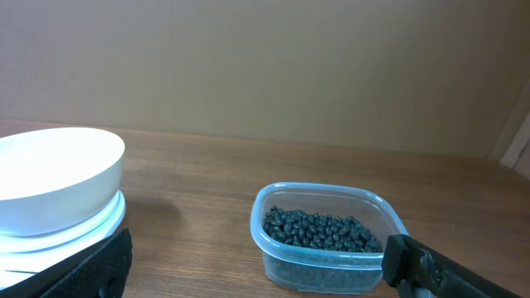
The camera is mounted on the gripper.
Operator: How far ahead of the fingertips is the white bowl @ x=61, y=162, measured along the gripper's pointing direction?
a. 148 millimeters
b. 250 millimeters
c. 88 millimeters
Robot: b
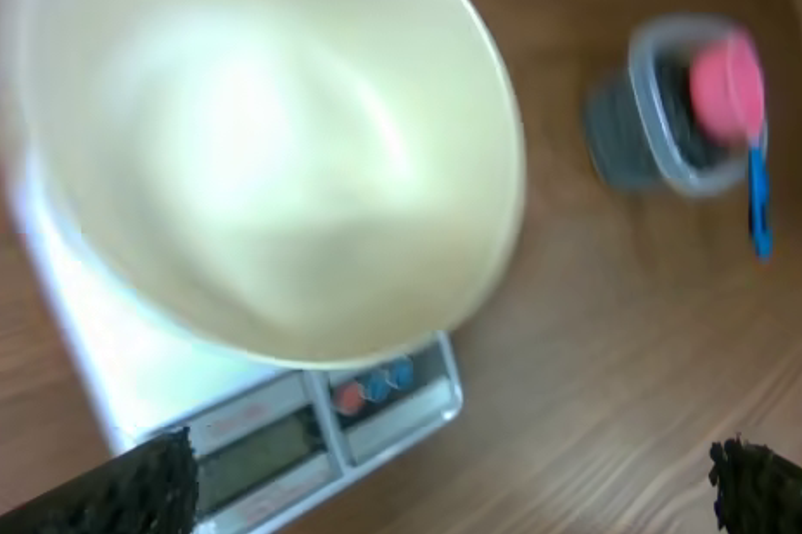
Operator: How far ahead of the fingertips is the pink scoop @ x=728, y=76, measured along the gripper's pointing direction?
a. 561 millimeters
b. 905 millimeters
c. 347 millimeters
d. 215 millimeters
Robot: c
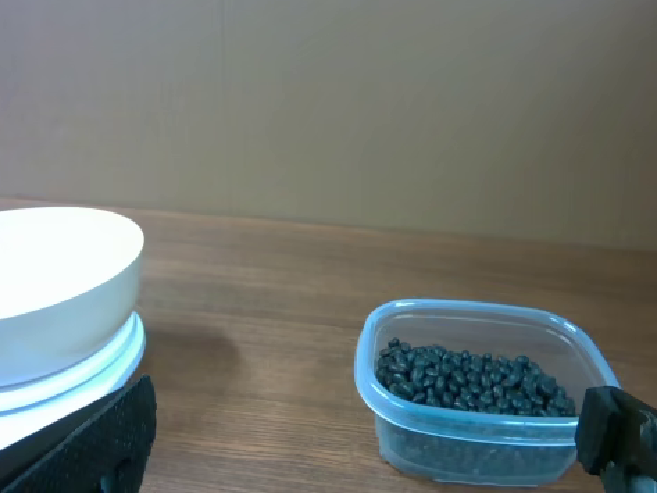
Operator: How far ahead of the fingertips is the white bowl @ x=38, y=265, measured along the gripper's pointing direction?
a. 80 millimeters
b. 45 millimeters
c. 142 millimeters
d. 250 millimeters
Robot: d
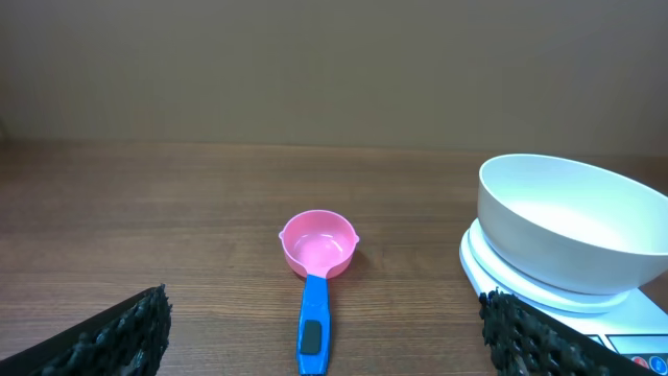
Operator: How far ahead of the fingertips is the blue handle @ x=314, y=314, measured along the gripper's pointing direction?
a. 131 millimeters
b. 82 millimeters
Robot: a
